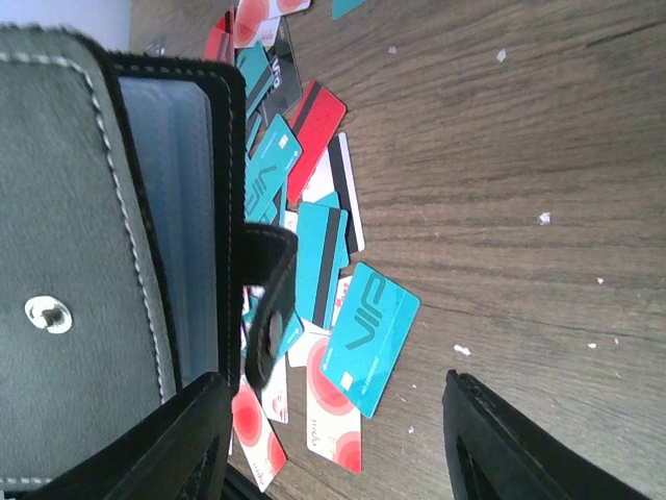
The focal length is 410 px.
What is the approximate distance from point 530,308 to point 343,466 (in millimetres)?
167

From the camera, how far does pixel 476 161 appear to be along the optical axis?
211 mm

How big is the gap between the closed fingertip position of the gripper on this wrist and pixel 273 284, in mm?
30

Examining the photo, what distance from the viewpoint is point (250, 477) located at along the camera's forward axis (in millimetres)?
356

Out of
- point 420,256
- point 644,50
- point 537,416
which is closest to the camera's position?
point 644,50

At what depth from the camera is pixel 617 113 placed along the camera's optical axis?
0.545ft

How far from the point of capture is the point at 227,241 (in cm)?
10.2

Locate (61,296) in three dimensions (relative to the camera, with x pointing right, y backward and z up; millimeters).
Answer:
(-52, -78, -9)

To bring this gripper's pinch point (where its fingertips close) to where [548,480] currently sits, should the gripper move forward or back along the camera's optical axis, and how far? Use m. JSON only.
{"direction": "back", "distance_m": 0.041}

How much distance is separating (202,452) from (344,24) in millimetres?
293

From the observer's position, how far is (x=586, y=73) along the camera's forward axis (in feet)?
0.57

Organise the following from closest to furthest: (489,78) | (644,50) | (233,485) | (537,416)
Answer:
1. (644,50)
2. (537,416)
3. (489,78)
4. (233,485)

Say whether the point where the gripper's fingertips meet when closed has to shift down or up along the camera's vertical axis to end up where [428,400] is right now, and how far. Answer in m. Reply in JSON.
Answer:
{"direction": "down", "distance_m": 0.050}

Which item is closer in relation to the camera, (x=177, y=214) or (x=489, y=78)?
(x=177, y=214)

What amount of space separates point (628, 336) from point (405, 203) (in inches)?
5.04

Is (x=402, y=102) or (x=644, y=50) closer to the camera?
(x=644, y=50)

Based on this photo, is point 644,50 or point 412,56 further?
point 412,56

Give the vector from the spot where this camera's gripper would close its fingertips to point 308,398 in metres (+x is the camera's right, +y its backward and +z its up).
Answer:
(-0.018, -0.205, -0.076)

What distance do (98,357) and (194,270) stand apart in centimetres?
2.7

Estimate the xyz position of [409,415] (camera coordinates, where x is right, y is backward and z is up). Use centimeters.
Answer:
(4.6, -23.6, -9.6)

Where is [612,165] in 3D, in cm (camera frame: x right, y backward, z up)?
(11.7, -16.6, 3.5)

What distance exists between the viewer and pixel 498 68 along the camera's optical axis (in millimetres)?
204

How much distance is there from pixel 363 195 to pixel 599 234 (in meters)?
0.14

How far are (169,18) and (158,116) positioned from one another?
0.58 metres

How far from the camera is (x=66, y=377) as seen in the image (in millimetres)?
87

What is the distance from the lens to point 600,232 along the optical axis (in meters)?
0.17

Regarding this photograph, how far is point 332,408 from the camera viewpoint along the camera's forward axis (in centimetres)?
28.1
